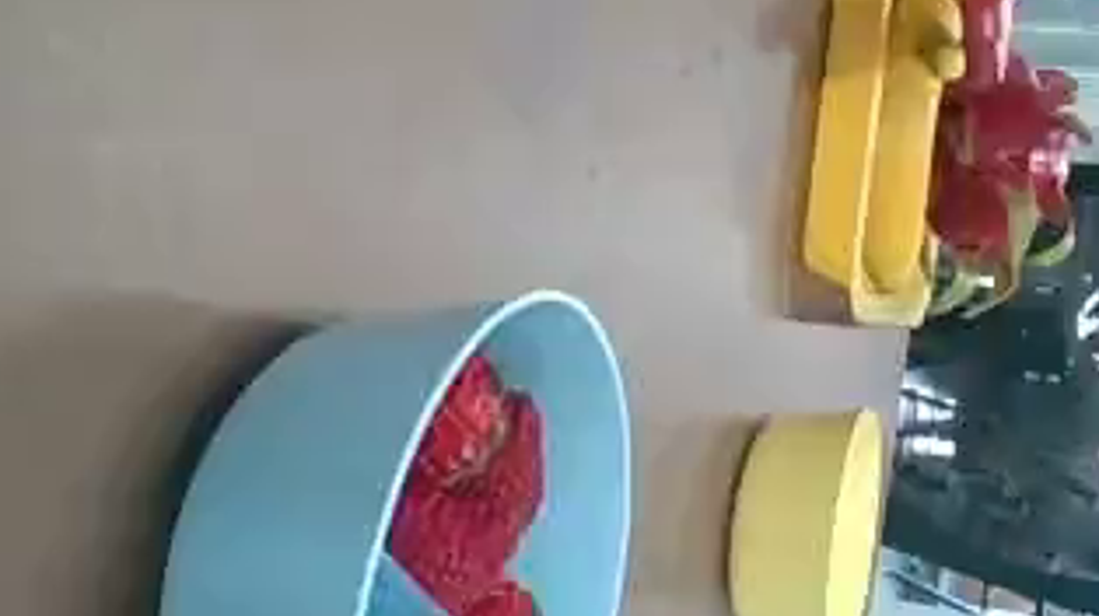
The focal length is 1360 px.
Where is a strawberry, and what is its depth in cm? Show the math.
Position in the image: (460, 442)
Endpoints: (438, 485), (495, 373)
Size in the image = sqrt((495 - 438)^2 + (485 - 373)^2) = 126 px
True size ≈ 2.4 cm
Distance from the camera = focal length * true size / size in the image = 1360 * 2.4 / 126 = 25.9 cm
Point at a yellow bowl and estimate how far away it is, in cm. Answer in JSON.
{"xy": [810, 495], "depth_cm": 56.3}
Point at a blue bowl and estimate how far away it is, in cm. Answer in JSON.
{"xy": [288, 600], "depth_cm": 20.5}
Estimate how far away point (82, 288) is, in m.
0.21
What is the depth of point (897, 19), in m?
0.63
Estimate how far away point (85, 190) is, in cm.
20.5
